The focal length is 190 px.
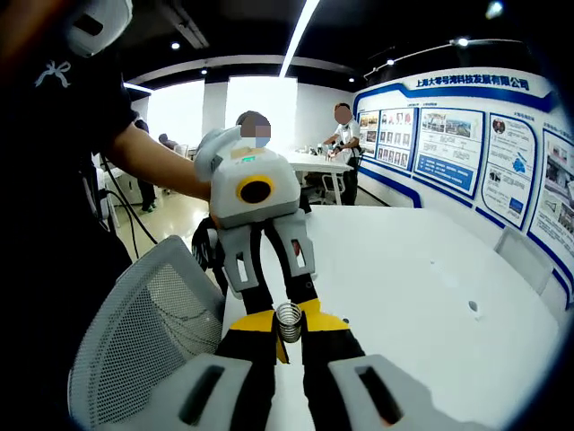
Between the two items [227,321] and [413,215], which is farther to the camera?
[413,215]

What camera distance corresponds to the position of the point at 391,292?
0.373 meters

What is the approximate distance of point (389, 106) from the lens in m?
2.687

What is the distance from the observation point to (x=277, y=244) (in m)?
0.172

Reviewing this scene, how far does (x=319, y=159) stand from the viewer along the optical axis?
8.633 feet

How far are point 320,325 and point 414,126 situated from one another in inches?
127.21

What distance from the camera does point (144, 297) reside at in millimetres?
191

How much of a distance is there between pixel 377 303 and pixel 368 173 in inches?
155.49

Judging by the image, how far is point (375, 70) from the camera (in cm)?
268.3

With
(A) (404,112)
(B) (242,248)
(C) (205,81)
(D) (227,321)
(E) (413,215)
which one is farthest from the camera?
(C) (205,81)

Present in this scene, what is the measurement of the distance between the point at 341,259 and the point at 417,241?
350 millimetres

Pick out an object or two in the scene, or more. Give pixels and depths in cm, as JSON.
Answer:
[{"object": "coil end-on", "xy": [287, 321], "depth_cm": 10.6}]

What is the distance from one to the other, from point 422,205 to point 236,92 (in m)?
4.480

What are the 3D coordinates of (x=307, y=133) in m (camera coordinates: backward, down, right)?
(-4.216, -2.134, 0.401)

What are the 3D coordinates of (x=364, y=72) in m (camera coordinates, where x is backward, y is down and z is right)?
(-3.038, -3.372, 1.670)

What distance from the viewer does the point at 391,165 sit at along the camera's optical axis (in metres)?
2.959

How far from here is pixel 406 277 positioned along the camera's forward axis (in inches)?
16.48

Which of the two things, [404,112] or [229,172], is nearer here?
[229,172]
